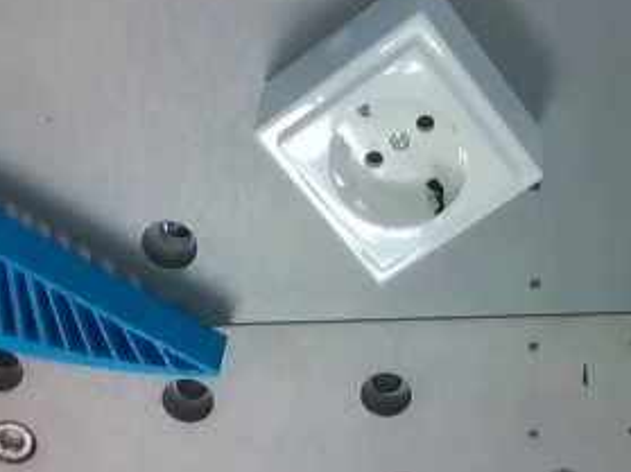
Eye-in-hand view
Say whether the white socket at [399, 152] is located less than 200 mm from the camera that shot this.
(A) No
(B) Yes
(A) No
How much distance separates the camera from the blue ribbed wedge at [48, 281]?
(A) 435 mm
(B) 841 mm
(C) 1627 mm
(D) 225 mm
(A) 435 mm
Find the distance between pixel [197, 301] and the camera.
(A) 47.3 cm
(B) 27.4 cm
(A) 47.3 cm
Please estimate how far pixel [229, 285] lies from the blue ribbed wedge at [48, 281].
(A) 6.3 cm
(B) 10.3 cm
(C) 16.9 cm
(A) 6.3 cm
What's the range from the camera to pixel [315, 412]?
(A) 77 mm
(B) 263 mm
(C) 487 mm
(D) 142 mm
(C) 487 mm
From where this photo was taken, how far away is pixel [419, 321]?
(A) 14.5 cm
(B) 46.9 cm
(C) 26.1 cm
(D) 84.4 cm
(B) 46.9 cm
